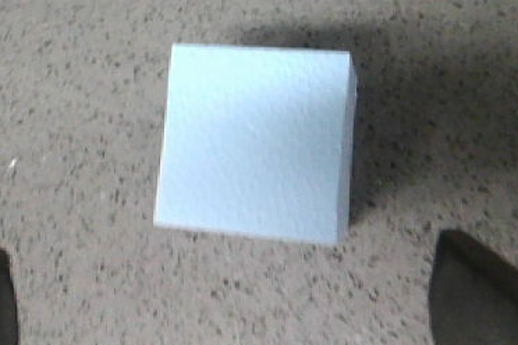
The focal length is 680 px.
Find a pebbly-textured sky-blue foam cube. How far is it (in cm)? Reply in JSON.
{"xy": [259, 117], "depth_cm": 22.2}
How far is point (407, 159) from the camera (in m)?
0.266
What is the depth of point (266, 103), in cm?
22.2
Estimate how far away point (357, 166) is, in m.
0.271
